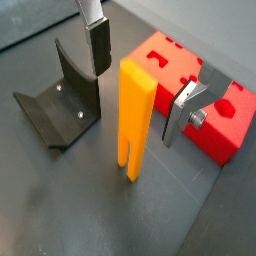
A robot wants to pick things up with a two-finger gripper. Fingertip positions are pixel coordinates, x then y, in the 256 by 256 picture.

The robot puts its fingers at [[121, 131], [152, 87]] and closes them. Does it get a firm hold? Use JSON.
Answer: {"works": true}

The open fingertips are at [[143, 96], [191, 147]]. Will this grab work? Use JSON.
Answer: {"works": false, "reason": "finger_hits_object"}

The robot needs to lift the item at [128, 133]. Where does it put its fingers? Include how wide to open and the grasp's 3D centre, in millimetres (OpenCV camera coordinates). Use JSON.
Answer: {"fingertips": [[113, 76], [161, 138]], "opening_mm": 79, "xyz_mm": [10, -19, 163]}

